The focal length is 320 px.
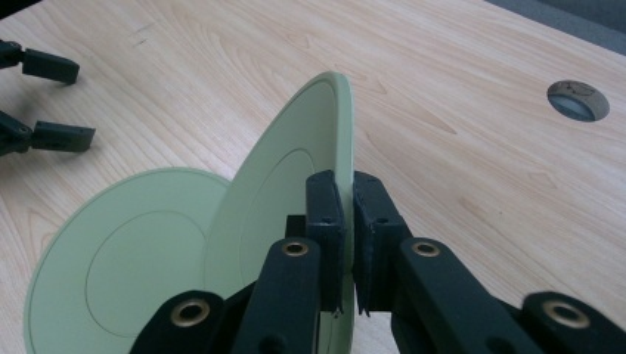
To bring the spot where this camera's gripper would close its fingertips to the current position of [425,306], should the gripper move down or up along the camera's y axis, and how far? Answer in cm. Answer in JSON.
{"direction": "down", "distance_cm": 1.7}

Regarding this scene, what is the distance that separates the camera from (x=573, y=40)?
1.063 feet

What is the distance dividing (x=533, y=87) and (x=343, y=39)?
188 millimetres

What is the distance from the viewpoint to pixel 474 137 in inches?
10.59

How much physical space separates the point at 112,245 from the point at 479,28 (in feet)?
1.294

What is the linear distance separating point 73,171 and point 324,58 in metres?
0.250

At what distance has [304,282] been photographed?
0.062m

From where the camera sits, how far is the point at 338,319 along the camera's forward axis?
90mm

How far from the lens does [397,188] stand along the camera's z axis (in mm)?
249

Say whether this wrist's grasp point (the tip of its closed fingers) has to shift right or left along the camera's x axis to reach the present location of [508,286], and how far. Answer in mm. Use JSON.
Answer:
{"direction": "right", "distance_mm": 120}

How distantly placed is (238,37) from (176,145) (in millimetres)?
147

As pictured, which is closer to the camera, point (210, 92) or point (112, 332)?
point (112, 332)

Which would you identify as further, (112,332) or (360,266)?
(112,332)

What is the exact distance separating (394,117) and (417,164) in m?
0.051

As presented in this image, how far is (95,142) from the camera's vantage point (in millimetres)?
284

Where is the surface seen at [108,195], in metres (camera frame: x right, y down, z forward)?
(-0.154, 0.014, 0.241)

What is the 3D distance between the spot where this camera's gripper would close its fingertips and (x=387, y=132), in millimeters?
178

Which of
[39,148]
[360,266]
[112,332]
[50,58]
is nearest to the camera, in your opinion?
[360,266]

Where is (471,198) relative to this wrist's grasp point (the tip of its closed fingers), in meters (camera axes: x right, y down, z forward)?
(0.112, 0.010, 0.130)

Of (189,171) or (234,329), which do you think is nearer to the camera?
(234,329)

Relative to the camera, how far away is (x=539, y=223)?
0.230 m

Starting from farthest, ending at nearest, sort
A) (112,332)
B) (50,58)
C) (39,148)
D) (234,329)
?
(50,58), (39,148), (112,332), (234,329)

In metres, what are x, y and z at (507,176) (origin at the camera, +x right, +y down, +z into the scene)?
(0.153, 0.000, 0.250)

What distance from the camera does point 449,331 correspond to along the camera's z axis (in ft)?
0.163

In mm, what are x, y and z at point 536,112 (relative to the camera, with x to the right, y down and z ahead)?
(197, -56, 280)

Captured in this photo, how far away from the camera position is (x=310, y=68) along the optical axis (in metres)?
0.319
